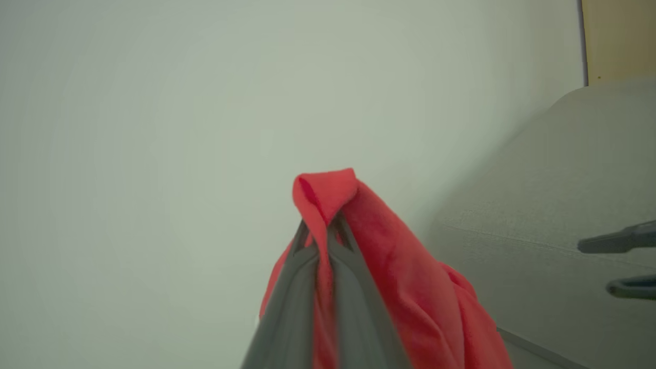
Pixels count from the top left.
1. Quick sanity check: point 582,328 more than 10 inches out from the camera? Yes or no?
yes
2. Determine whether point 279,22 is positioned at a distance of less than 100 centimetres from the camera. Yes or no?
yes
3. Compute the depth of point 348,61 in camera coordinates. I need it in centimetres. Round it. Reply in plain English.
Point 348,61 sits 54 centimetres from the camera.
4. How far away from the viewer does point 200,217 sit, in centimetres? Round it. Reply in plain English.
Point 200,217 has a depth from the camera of 43 centimetres.
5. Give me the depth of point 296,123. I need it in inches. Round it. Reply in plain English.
The distance between the lens and point 296,123 is 20 inches.
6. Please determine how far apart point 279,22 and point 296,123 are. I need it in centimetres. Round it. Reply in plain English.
The direct distance between point 279,22 and point 296,123 works out to 18 centimetres.
